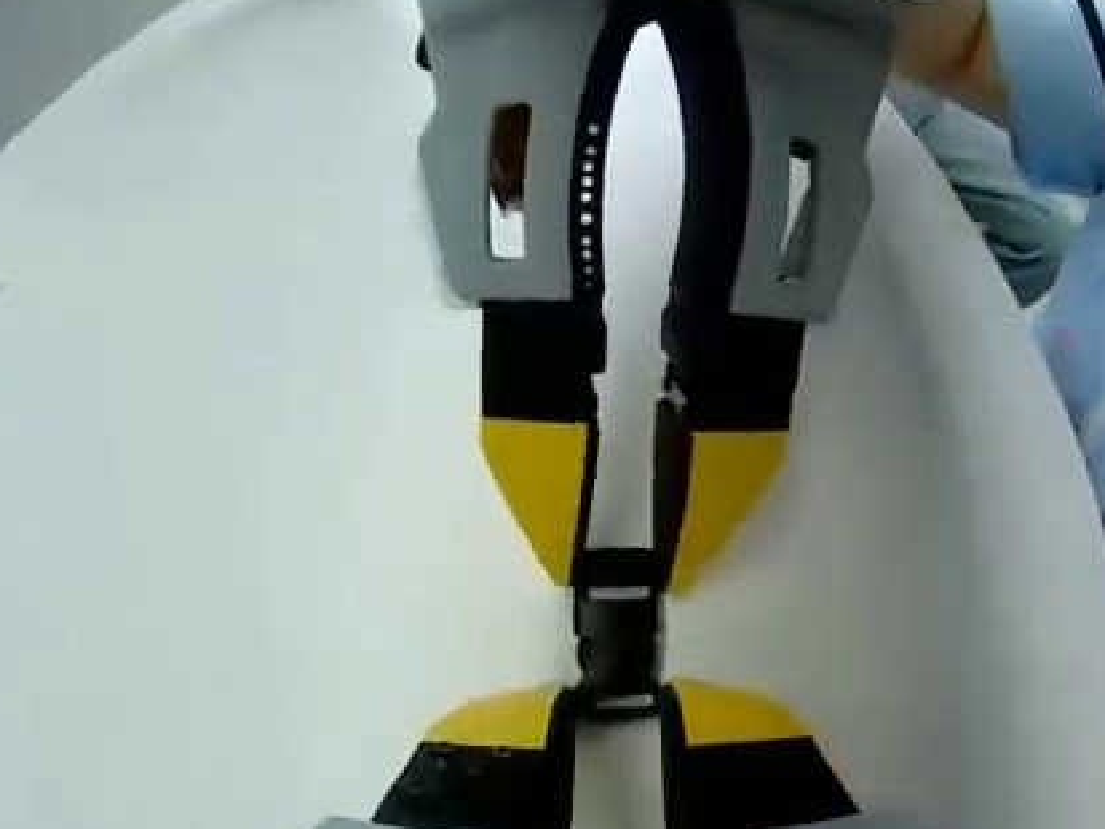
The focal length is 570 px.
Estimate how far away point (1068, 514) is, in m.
0.14
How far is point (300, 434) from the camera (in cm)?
15.8
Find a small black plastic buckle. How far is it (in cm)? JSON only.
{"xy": [619, 581], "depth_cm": 12.7}
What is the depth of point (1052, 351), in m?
0.23
